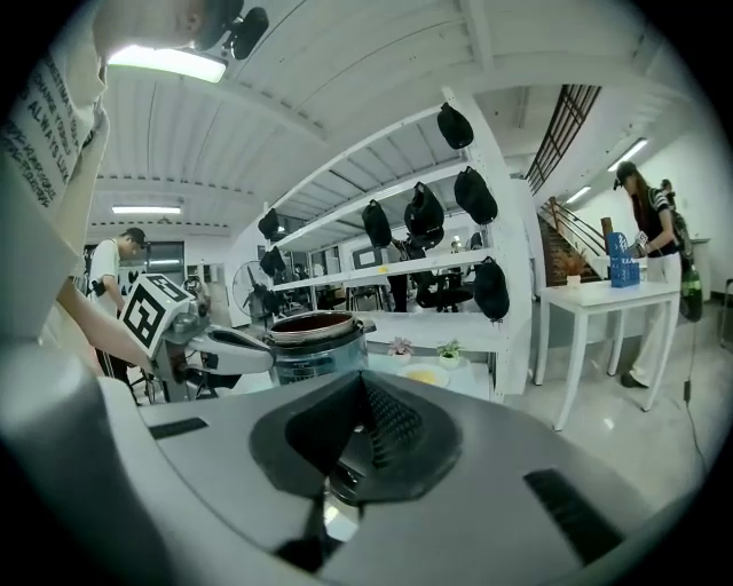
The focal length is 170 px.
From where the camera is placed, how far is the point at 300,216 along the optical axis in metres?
1.990

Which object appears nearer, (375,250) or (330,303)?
(375,250)

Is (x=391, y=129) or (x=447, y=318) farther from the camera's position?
(x=447, y=318)

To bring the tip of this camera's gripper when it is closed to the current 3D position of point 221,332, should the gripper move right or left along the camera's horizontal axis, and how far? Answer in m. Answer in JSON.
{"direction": "left", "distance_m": 0.198}

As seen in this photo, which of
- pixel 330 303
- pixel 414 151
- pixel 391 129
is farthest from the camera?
pixel 330 303

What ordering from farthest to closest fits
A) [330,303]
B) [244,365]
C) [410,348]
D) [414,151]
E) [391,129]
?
1. [330,303]
2. [414,151]
3. [391,129]
4. [410,348]
5. [244,365]

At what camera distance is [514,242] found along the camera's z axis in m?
0.587

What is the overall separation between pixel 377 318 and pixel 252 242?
4865 mm

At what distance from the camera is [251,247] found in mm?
4500

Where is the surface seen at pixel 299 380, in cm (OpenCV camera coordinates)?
(-11.8, 17.2, 28.8)

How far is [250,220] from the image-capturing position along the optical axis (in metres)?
3.647

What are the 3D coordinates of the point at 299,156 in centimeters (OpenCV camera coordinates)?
(-92.4, -192.2, 208.0)

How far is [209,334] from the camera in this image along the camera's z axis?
0.186 m

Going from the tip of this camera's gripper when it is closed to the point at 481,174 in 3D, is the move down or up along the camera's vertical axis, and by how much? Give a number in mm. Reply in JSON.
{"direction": "up", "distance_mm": 564}

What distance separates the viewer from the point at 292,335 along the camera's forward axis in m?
0.314

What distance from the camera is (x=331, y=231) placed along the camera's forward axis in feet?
4.862

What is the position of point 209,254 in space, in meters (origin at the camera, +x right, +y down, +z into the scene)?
(-3.874, -0.844, 3.472)

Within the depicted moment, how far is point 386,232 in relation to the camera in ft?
2.970

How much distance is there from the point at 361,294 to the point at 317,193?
2490 mm

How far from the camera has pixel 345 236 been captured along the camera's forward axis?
5.642 feet

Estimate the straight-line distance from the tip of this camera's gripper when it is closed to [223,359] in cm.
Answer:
14.7

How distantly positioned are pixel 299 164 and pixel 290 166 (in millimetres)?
198

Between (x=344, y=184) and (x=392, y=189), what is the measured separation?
0.776 metres

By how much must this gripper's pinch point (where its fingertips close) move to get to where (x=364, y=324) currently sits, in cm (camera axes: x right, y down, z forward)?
(1.1, 3.6, 31.3)

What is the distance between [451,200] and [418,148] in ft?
1.536

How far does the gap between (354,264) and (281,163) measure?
88.77 inches
